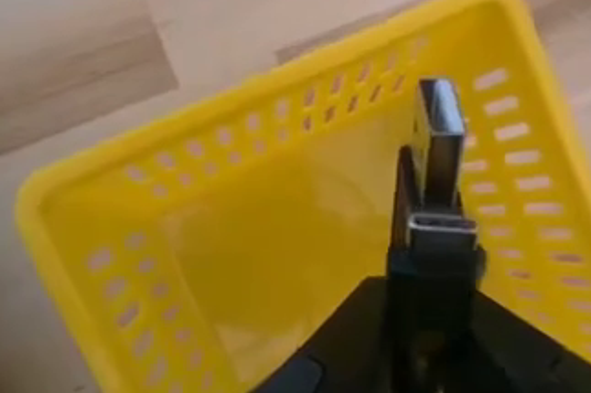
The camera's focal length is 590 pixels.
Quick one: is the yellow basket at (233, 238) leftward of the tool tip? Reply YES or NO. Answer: YES.
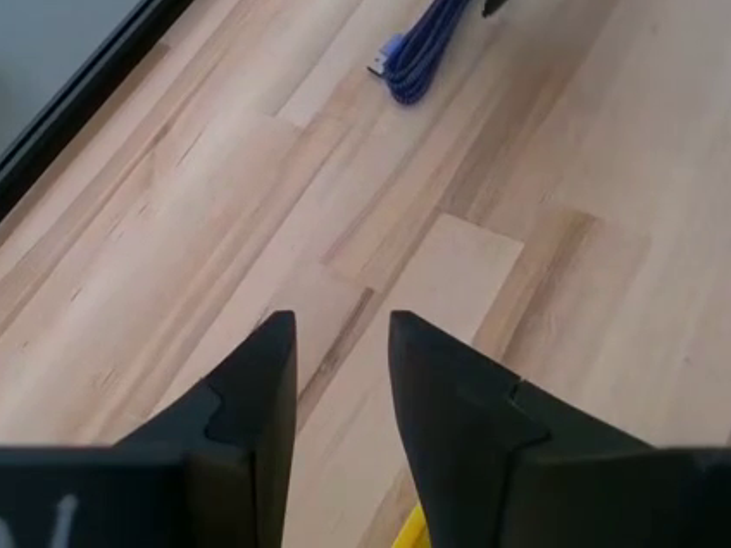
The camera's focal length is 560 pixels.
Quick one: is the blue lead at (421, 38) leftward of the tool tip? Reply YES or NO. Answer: NO.
